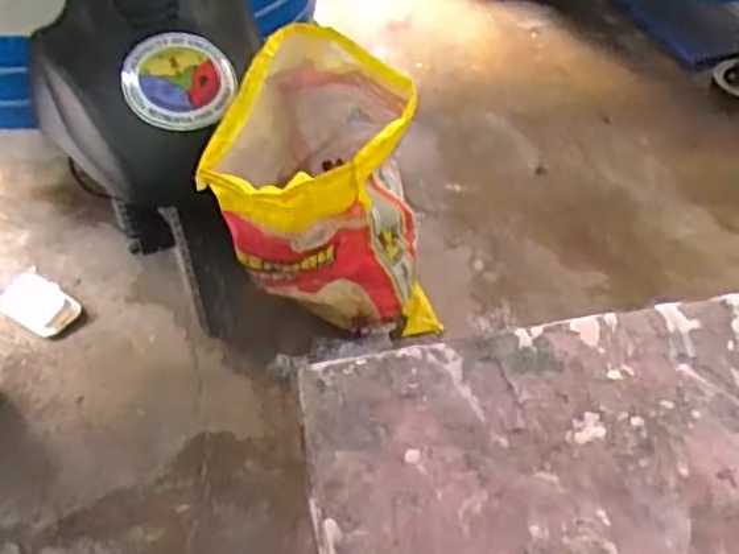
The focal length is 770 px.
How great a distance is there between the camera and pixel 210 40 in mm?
1471

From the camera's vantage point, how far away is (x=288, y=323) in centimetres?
166.9

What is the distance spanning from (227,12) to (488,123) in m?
1.008

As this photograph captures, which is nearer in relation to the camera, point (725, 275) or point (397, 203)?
point (397, 203)

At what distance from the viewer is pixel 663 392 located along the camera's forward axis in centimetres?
82.1

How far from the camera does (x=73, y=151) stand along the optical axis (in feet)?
4.822

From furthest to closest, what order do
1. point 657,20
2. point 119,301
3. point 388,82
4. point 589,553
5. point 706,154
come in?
point 657,20 → point 706,154 → point 119,301 → point 388,82 → point 589,553

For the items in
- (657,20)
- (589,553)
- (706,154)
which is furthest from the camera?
(657,20)

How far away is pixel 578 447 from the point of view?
0.773 meters

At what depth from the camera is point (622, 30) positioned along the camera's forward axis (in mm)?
2525

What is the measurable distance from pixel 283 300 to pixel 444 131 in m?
0.866

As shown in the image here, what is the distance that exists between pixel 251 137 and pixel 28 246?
3.070 feet

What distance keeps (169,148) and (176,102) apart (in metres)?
0.110

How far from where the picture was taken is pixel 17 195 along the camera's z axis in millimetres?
2121

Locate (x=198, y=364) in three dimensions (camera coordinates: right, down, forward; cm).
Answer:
(-37.4, 19.2, 168.2)

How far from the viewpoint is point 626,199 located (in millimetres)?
2014

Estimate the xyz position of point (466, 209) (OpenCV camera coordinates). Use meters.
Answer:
(0.255, -0.178, 2.020)

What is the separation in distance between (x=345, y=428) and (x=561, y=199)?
1379mm

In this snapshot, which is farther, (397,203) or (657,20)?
(657,20)

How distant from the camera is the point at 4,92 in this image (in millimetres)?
1543

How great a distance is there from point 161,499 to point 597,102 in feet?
5.519

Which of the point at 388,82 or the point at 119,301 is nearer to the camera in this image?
the point at 388,82

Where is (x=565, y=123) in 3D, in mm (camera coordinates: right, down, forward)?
(575, -451, 2259)
